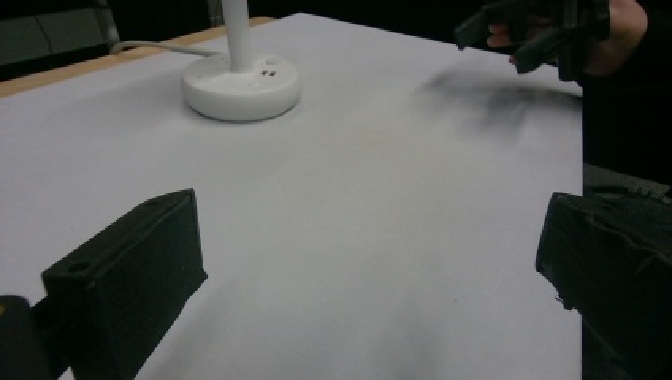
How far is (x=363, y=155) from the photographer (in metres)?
0.290

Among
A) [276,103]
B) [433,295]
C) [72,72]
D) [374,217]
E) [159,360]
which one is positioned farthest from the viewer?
[72,72]

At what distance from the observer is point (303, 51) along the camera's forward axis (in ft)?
1.619

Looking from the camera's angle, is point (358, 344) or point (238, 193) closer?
point (358, 344)

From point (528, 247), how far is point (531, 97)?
0.873 ft

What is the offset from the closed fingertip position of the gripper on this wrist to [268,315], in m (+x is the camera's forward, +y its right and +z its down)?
(0.058, -0.043, 0.055)

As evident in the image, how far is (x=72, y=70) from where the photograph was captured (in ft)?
1.430

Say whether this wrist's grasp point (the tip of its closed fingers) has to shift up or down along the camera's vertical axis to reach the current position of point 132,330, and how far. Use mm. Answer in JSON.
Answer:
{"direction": "down", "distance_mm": 20}

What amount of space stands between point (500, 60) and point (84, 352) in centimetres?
58.1

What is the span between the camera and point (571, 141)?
0.332 meters

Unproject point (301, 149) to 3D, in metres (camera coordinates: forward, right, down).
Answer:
(0.292, -0.029, -0.035)

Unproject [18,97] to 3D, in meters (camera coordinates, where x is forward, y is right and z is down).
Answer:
(0.335, -0.312, -0.091)

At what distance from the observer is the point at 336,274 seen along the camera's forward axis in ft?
0.637

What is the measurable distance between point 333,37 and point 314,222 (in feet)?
1.410

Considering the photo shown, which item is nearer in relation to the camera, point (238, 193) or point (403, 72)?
point (238, 193)

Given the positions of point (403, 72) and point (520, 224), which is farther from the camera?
point (403, 72)

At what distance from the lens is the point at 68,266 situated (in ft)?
0.198

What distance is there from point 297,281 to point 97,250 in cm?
13.2

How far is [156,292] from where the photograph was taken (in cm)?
7.4

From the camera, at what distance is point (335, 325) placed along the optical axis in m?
0.170

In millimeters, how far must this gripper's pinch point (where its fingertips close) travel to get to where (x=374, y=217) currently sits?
120

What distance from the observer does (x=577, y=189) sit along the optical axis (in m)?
0.272

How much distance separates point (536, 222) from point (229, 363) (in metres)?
0.213

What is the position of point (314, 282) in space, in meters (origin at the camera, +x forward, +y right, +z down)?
(0.189, -0.012, 0.051)

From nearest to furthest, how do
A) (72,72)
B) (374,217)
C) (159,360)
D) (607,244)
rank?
(607,244)
(159,360)
(374,217)
(72,72)

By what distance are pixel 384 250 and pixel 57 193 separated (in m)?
0.222

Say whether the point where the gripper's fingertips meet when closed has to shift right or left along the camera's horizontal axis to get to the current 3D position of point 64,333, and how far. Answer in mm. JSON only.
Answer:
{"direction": "left", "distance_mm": 58}
